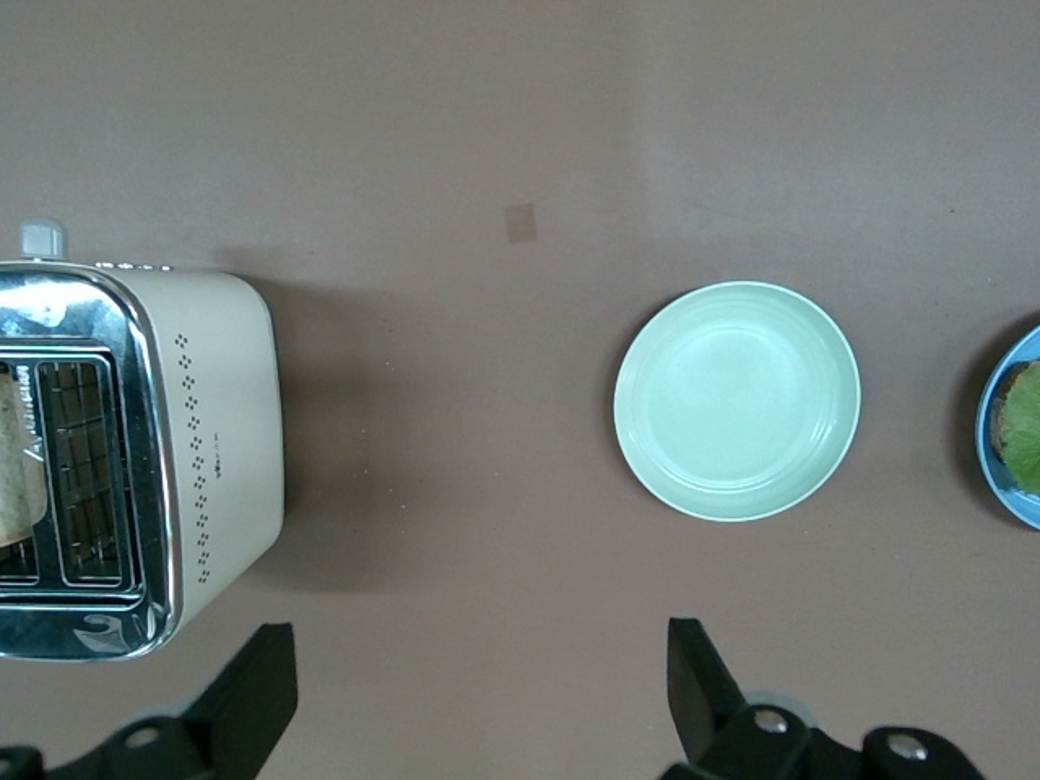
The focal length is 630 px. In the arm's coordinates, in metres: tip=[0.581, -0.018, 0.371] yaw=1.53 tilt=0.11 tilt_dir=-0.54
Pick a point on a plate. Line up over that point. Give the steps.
Plate: pixel (738, 382)
Where the gripper would land: (535, 389)
Error right in the picture ≈ 0.170 m
Error up in the picture ≈ 0.004 m
Picture right, in the arm's axes = (cos(yaw), sin(yaw)) = (cos(1.53), sin(1.53)) = (0.041, 0.999)
Picture up, in the arm's axes = (-sin(yaw), cos(yaw)) = (-0.999, 0.041)
Move = error right * picture right + error up * picture up = 0.170 * (0.041, 0.999) + 0.004 * (-0.999, 0.041) = (0.003, 0.170) m
Goal = tip + move = (0.581, -0.018) + (0.003, 0.170) = (0.584, 0.152) m
Distance to move = sqrt(0.003^2 + 0.170^2) = 0.170 m
Lined up before the move (within 0.02 m)? 0.170 >= 0.02, so no
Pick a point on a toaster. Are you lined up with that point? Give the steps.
Toaster: pixel (142, 470)
Where the gripper would land: (535, 389)
Error right in the picture ≈ -0.227 m
Error up in the picture ≈ -0.013 m
Picture right, in the arm's axes = (cos(yaw), sin(yaw)) = (cos(1.53), sin(1.53)) = (0.041, 0.999)
Picture up, in the arm's axes = (-sin(yaw), cos(yaw)) = (-0.999, 0.041)
Move = error right * picture right + error up * picture up = -0.227 * (0.041, 0.999) + (-0.013) * (-0.999, 0.041) = (0.004, -0.227) m
Goal = tip + move = (0.581, -0.018) + (0.004, -0.227) = (0.585, -0.245) m
Distance to move = sqrt(0.004^2 + (-0.227)^2) = 0.227 m
Lined up (within 0.02 m)? 0.227 >= 0.02, so no
